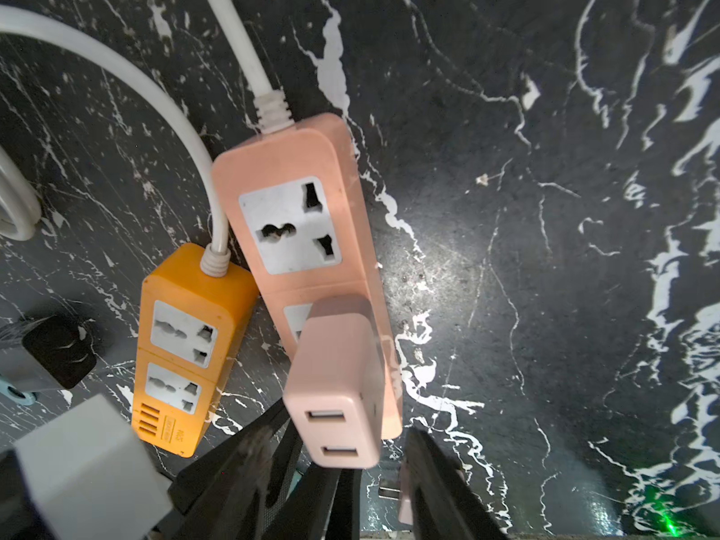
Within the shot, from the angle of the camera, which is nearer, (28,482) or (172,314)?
(28,482)

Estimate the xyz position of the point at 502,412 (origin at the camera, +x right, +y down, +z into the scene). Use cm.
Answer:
(8.9, 8.4, 19.6)

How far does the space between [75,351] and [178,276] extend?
0.145 meters

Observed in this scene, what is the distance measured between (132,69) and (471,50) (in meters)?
0.125

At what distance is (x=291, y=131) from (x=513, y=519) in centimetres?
32.3

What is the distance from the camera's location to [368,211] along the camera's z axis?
0.459ft

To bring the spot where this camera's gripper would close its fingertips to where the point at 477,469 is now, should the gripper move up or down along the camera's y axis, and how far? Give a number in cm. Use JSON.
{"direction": "down", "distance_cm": 8.7}

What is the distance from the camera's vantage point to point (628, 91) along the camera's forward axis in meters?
0.111

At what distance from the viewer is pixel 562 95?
0.369ft

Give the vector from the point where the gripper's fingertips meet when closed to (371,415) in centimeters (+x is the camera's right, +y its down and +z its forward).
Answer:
(1.0, -0.7, 0.4)

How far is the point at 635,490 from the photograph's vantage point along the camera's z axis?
21.9 cm

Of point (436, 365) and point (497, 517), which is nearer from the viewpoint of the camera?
point (436, 365)

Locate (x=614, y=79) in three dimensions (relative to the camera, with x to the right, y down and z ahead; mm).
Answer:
(86, -60, 109)

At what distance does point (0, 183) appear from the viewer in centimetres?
13.0

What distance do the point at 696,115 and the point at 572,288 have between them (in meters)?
0.070

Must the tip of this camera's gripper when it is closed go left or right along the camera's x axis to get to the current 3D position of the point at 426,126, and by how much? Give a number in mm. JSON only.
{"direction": "right", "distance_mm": 32}

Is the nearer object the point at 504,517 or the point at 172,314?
the point at 172,314

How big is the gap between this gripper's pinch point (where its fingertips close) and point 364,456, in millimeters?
13

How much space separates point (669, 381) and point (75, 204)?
0.329 m

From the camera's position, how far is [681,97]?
0.362 ft

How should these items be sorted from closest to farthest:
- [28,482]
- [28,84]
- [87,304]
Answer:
[28,482], [28,84], [87,304]

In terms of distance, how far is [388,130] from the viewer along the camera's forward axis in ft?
0.402

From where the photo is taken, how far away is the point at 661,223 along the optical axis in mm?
131

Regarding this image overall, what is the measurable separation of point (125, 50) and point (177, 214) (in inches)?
2.60

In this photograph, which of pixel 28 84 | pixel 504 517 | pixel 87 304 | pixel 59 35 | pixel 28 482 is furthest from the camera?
pixel 504 517

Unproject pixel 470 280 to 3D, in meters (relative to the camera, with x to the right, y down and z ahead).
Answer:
(0.053, 0.005, 0.152)

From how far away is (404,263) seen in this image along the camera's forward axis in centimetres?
15.1
